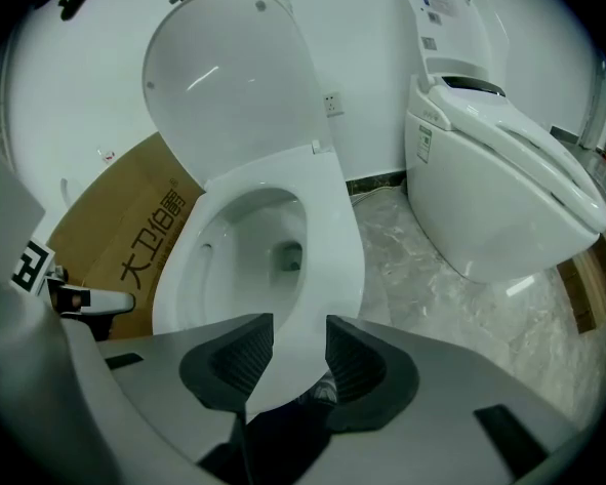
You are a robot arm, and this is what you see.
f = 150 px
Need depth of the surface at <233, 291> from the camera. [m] 0.327 m.
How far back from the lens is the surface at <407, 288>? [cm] 45.7 cm.
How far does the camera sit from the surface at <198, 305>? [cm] 24.9 cm.
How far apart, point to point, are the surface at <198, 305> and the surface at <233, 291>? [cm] 8.8 cm.
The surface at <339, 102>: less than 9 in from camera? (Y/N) N.
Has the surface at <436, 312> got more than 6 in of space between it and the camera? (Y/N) Y.
